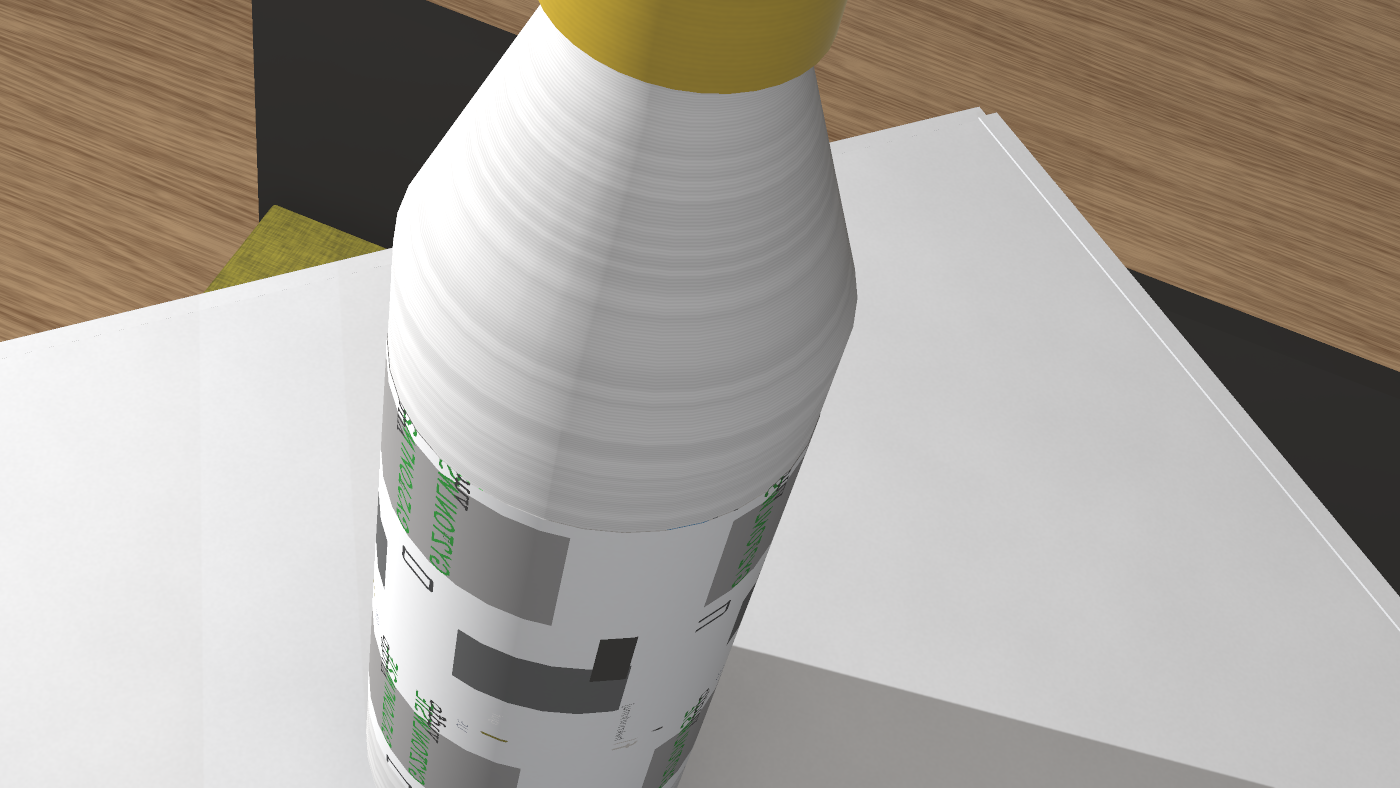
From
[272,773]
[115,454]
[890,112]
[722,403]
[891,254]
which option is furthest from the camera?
[890,112]

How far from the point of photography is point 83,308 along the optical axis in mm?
2018

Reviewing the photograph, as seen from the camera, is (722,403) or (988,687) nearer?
(722,403)

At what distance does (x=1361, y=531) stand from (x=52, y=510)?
817mm

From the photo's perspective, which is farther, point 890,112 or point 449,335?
point 890,112

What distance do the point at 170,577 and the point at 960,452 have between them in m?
0.151

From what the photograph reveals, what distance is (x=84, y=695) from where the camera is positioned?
0.268 metres

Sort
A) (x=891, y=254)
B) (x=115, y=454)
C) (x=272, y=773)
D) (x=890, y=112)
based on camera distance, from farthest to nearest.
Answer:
(x=890, y=112) → (x=891, y=254) → (x=115, y=454) → (x=272, y=773)

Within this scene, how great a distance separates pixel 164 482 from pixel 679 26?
7.19 inches

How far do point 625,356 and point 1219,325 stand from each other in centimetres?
76.4

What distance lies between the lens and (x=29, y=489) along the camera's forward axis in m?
0.290

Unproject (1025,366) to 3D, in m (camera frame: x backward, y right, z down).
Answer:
(-0.351, 0.068, -0.006)

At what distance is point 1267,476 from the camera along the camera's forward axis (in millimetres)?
344

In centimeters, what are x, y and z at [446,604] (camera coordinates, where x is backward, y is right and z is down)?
(-20.8, -3.1, 2.6)

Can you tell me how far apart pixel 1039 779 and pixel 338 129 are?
2.586 ft

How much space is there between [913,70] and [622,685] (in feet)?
8.062

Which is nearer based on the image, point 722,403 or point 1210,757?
point 722,403

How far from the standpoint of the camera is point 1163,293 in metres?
0.886

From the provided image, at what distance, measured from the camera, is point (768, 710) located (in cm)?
28.9

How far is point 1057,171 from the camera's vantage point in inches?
98.42

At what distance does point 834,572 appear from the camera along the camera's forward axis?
1.016ft

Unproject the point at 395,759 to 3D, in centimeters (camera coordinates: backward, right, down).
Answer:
(-25.0, -4.6, 5.5)

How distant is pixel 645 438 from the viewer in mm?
173
